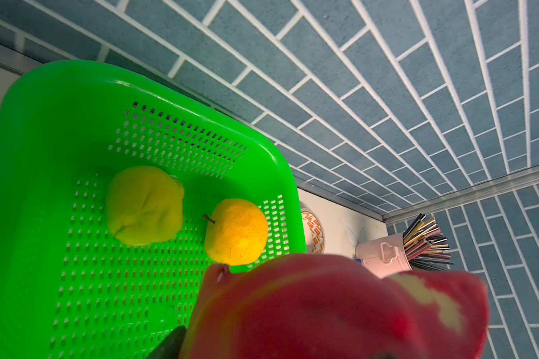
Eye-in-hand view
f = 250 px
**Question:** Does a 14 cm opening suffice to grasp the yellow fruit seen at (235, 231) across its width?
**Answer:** Yes.

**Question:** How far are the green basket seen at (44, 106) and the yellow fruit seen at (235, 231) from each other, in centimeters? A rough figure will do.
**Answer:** Approx. 18 cm.

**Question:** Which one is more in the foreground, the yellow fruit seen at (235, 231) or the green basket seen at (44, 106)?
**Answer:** The green basket.

